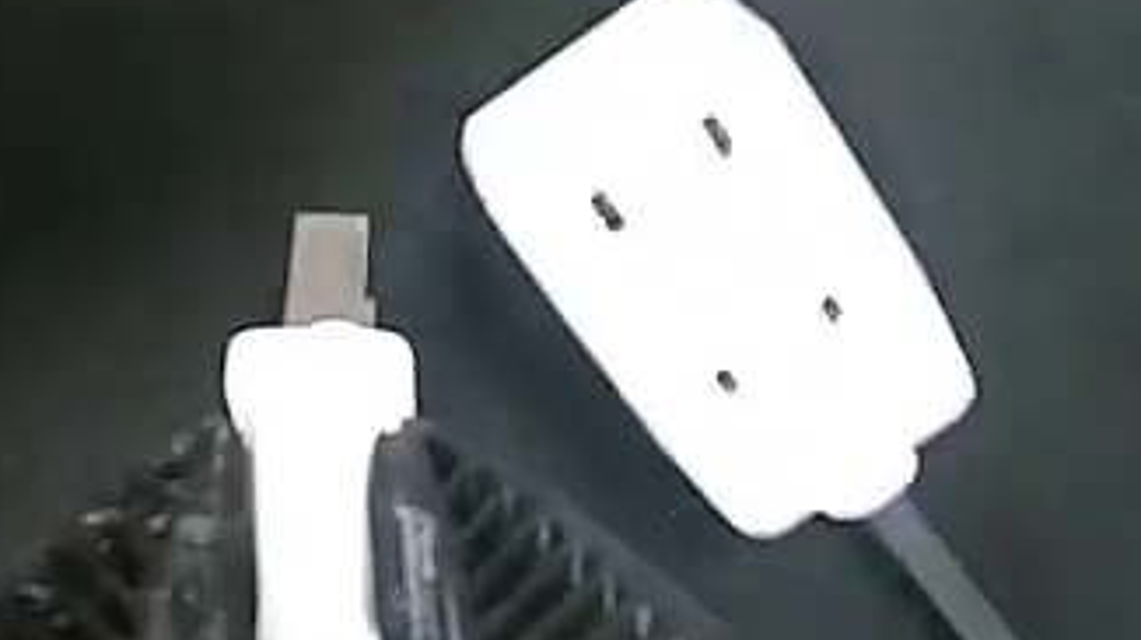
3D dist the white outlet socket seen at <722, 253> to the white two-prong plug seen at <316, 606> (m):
0.050
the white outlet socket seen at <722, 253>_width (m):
0.032
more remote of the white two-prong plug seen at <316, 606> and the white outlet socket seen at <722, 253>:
white outlet socket
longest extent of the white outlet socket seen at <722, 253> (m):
0.055
